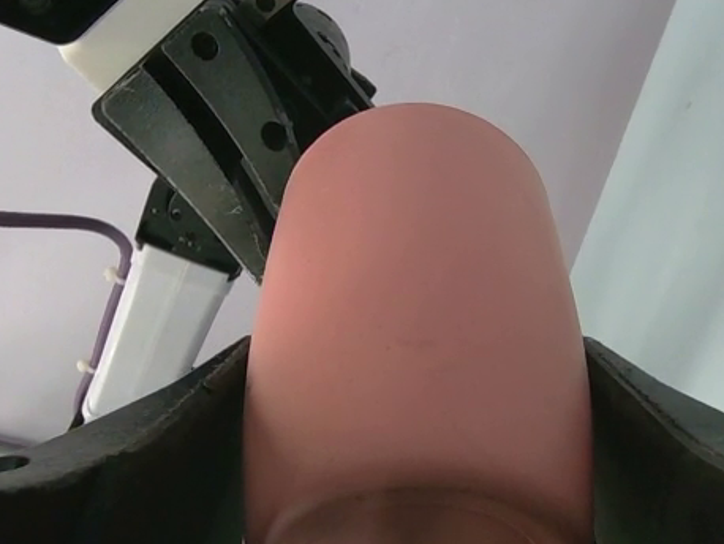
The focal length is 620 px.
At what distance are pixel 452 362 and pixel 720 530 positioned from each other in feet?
0.142

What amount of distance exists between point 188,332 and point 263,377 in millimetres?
301

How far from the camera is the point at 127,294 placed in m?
0.377

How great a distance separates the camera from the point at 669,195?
0.580 meters

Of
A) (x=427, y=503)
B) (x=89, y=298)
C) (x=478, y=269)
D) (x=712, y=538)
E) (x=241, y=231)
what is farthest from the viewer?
(x=89, y=298)

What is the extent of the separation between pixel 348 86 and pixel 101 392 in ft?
0.981

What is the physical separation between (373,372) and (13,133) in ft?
2.503

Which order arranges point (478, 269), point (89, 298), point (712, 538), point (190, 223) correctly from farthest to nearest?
1. point (89, 298)
2. point (190, 223)
3. point (478, 269)
4. point (712, 538)

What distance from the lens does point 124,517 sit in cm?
7.1

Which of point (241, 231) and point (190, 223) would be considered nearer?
point (241, 231)

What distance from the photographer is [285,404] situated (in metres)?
0.097

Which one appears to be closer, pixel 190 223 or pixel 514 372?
pixel 514 372

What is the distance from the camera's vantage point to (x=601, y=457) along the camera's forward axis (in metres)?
0.104

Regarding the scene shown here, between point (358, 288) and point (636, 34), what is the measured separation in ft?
2.466

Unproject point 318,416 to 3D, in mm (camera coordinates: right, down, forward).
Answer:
(-6, 21, 92)

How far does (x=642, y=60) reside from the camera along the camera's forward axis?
0.725 m

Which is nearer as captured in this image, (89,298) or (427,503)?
(427,503)

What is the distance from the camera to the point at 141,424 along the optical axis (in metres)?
0.090

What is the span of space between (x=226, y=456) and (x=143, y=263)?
27.0 cm

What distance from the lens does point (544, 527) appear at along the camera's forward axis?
8.7 cm

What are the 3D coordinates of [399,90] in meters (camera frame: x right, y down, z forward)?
(0.045, -0.214, 0.730)

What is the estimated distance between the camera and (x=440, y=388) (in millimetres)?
92

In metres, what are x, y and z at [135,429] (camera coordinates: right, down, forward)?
(-0.031, 0.022, 0.089)
